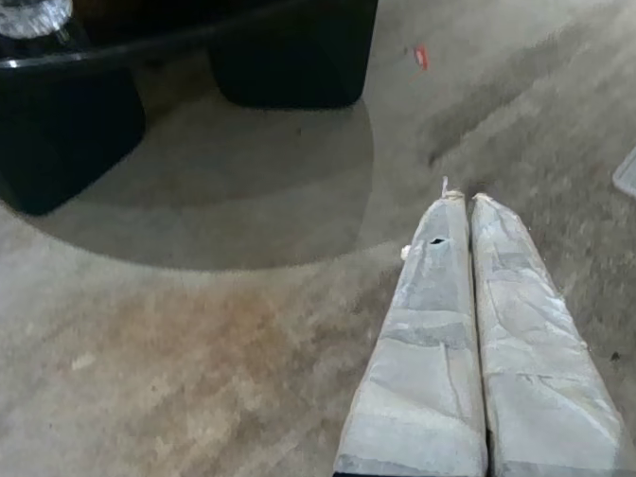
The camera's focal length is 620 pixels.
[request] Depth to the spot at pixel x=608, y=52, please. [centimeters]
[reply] 116.3 cm
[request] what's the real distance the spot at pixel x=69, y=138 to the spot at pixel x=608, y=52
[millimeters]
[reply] 988 mm
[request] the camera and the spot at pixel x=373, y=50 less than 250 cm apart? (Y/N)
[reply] Y
